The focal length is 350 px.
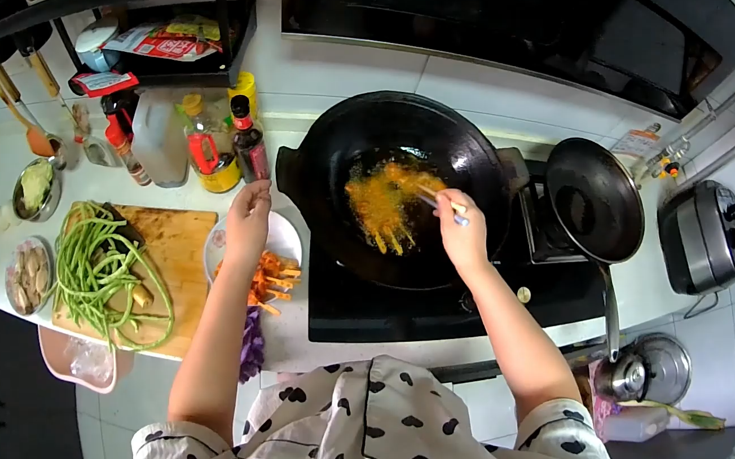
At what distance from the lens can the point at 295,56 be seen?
22.84 inches

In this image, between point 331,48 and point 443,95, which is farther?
point 443,95

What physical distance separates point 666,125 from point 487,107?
66.2 cm

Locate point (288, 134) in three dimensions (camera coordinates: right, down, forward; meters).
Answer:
(-0.185, -0.216, 0.768)

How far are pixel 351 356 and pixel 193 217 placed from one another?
0.408 metres

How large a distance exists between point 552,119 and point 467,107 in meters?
0.240

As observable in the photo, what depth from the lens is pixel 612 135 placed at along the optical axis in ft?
2.522

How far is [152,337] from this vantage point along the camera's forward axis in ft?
1.725

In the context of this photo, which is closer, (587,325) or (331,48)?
(331,48)

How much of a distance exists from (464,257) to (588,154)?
522mm

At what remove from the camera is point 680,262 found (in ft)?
2.360

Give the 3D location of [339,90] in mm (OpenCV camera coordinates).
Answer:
(-62, -287, 676)

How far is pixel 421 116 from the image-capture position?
0.631 m

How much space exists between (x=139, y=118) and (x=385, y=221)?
485 millimetres

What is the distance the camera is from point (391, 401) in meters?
0.371

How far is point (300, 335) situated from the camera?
61.2 cm

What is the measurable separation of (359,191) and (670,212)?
3.170 feet

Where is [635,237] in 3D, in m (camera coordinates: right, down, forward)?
(0.632, 0.037, 0.643)

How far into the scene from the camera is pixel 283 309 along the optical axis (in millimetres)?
624

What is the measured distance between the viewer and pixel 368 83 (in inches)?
25.93
